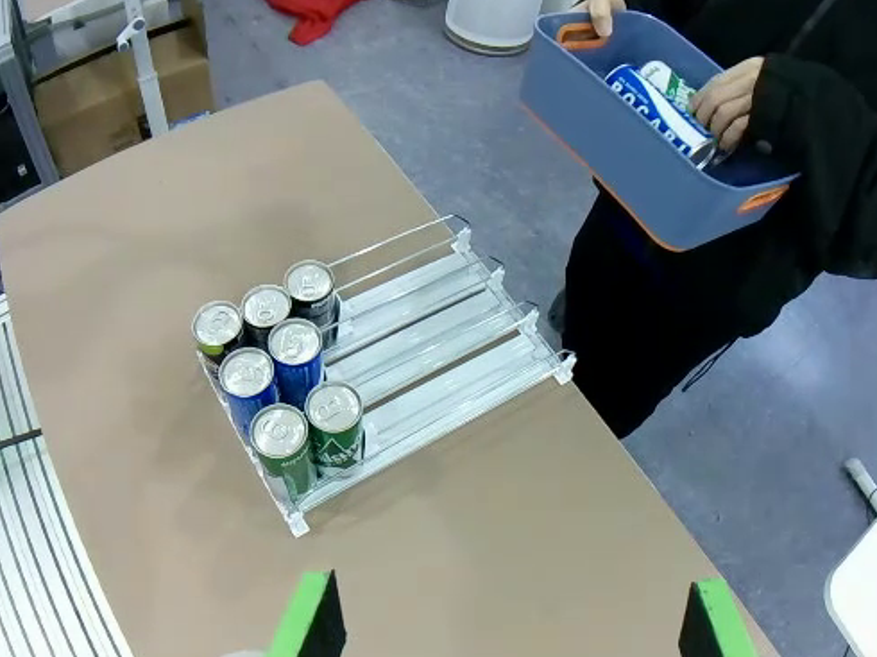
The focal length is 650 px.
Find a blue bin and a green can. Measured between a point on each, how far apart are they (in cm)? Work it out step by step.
Blue bin: pixel (688, 206), depth ≈ 56.0 cm
Green can: pixel (333, 405), depth ≈ 56.5 cm
Difference across the image ≈ 37.2 cm
Depth difference = 56.5 - 56.0 = 0.5 cm
Total distance = √(difference across the image² + depth difference²) = √(37.2² + 0.5²) = 37.2 cm
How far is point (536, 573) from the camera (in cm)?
67.4
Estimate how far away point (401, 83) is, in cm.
225.9
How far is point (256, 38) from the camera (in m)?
2.277
